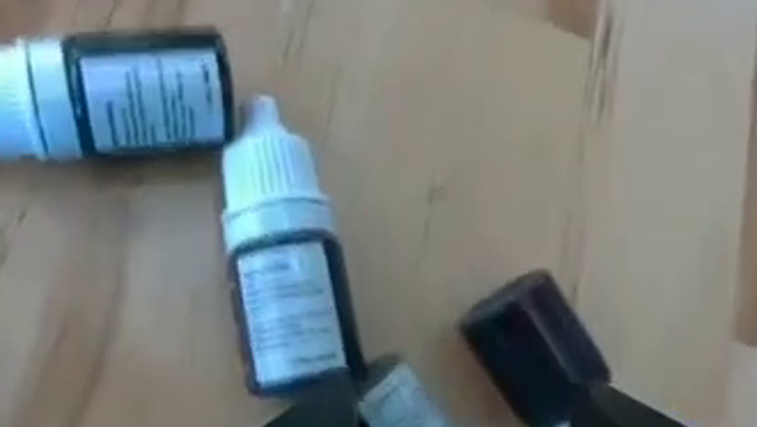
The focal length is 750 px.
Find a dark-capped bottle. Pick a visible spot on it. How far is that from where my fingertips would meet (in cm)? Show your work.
Where the fingertips would meet: at (480, 419), depth ~ 11.0 cm
Dark-capped bottle: at (533, 350), depth ~ 12.7 cm
Ahead = object depth - fingertip depth = 12.7 - 11.0 = 1.7 cm
Right of the fingertips ~ 1.1 cm
Down from the fingertips ~ -0.9 cm
Distance = sqrt(ahead**2 + right**2 + down**2) = sqrt(1.7**2 + 1.1**2 + (-0.9)**2) = 2.2 cm
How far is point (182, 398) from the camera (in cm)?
12.1
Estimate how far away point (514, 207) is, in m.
0.15
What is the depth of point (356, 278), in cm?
13.6
